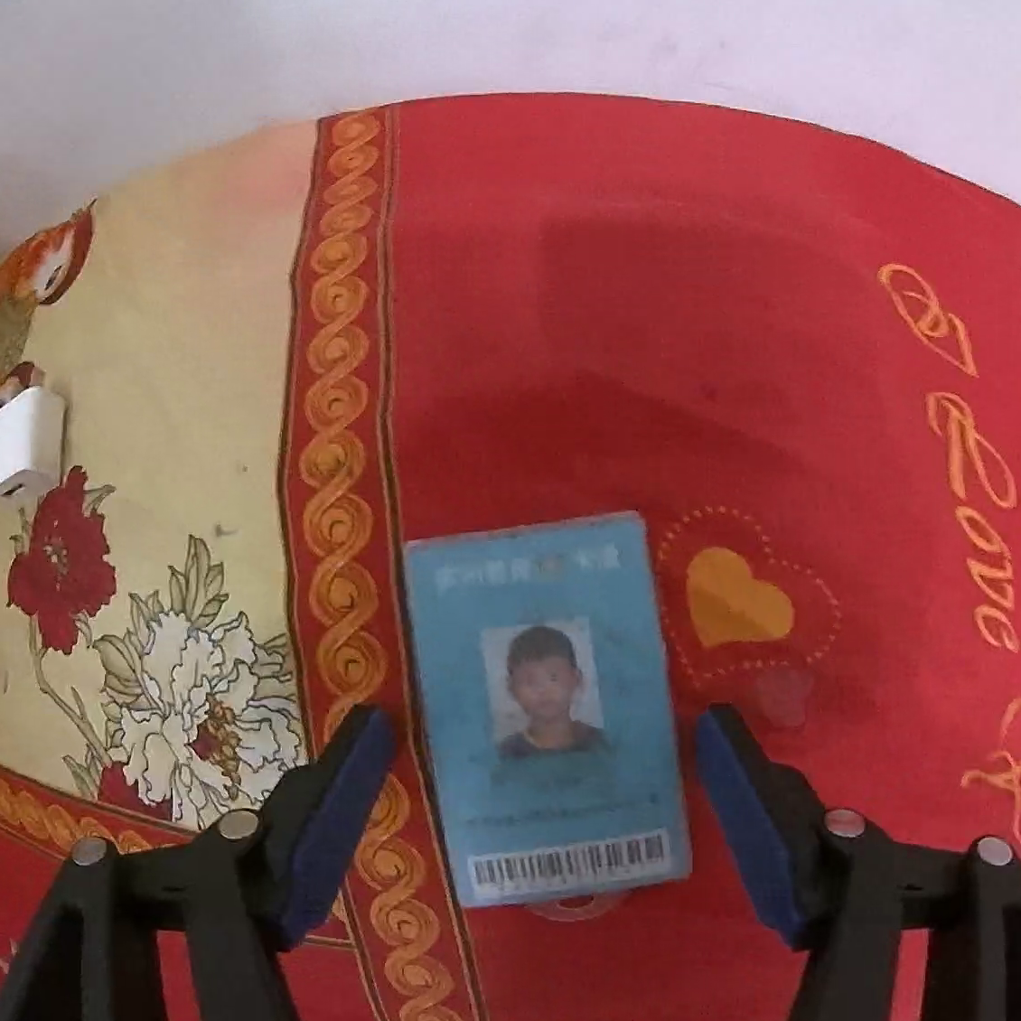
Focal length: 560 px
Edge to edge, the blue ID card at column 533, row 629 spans 56 mm.
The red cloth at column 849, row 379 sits 138 mm from the camera.
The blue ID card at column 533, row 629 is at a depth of 125 mm.
